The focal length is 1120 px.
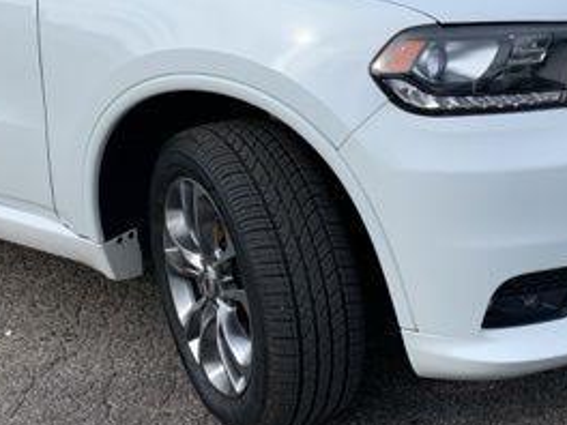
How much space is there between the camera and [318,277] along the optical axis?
105 inches

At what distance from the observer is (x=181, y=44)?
109 inches

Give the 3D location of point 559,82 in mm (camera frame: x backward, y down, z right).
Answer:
(-2518, -290, 611)

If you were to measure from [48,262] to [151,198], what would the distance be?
142 cm

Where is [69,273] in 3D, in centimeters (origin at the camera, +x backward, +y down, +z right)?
(-424, 23, -81)

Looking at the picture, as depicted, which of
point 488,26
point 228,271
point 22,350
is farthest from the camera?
point 22,350

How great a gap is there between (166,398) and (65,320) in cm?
70

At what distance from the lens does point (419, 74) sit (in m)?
2.46

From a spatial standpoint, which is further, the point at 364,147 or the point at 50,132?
the point at 50,132

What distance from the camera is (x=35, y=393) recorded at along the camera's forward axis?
332cm

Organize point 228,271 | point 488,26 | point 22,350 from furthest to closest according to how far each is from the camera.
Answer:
1. point 22,350
2. point 228,271
3. point 488,26

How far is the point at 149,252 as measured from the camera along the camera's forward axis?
352 cm

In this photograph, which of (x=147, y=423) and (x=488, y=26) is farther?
(x=147, y=423)

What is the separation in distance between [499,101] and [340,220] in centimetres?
48

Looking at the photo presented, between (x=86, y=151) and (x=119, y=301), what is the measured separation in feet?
3.32

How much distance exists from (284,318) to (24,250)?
6.94 ft

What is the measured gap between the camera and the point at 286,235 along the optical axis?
2.66m

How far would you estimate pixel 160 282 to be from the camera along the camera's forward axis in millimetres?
3171

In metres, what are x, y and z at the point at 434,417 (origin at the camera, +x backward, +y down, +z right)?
(-3.12, 0.55, 0.41)

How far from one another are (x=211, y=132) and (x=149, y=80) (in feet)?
0.71

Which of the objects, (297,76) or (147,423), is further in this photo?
(147,423)

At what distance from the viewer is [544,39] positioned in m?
2.50

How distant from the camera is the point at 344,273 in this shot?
2680mm
